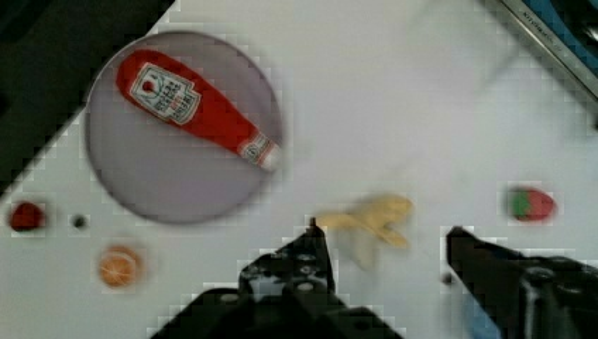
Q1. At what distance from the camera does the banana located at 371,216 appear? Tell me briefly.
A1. About 54.8 cm.

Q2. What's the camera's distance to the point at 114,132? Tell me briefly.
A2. It's 54.0 cm away.

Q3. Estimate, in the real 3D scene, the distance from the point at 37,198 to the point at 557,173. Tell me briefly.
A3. Approximately 65.4 cm.

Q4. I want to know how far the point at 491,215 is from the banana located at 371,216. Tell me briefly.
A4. The distance is about 14.9 cm.

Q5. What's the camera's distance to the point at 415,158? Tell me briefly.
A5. Maybe 54.5 cm.

